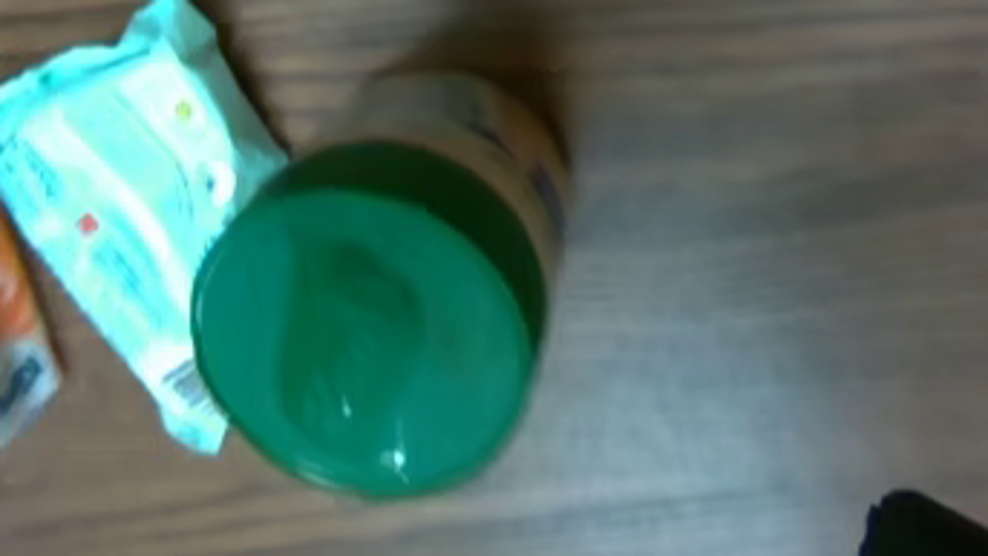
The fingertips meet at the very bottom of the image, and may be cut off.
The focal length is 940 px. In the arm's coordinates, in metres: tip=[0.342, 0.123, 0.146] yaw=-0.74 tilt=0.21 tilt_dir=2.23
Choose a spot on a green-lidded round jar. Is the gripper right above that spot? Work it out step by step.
Green-lidded round jar: pixel (378, 269)
Going straight down, the gripper lands at: (511, 219)
Offset right in the picture: about -0.022 m
Offset up in the picture: about -0.006 m
Picture right, in the arm's axes = (cos(yaw), sin(yaw)) = (cos(-0.74), sin(-0.74)) = (0.738, -0.674)
Picture up, in the arm's axes = (-sin(yaw), cos(yaw)) = (0.674, 0.738)
Move = offset right * picture right + offset up * picture up = -0.022 * (0.738, -0.674) + (-0.006) * (0.674, 0.738) = (-0.020, 0.010) m
Target = tip + move = (0.342, 0.123) + (-0.020, 0.010) = (0.322, 0.133) m
Length of the move = sqrt((-0.020)^2 + 0.010^2) = 0.022 m
Lined up (within 0.02 m)? 0.022 >= 0.02, so no
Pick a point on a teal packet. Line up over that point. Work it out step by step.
Teal packet: pixel (122, 148)
Going straight down, the gripper lands at: (511, 219)
Offset right in the picture: about -0.102 m
Offset up in the picture: about -0.010 m, ignoring height (the point only appears above the landing spot because of the viewpoint)
Picture right, in the arm's axes = (cos(yaw), sin(yaw)) = (cos(-0.74), sin(-0.74)) = (0.738, -0.674)
Picture up, in the arm's axes = (-sin(yaw), cos(yaw)) = (0.674, 0.738)
Move = offset right * picture right + offset up * picture up = -0.102 * (0.738, -0.674) + (-0.010) * (0.674, 0.738) = (-0.082, 0.061) m
Target = tip + move = (0.342, 0.123) + (-0.082, 0.061) = (0.260, 0.184) m
Length of the move = sqrt((-0.082)^2 + 0.061^2) = 0.102 m
Lined up before moving (within 0.02 m)? 0.102 >= 0.02, so no
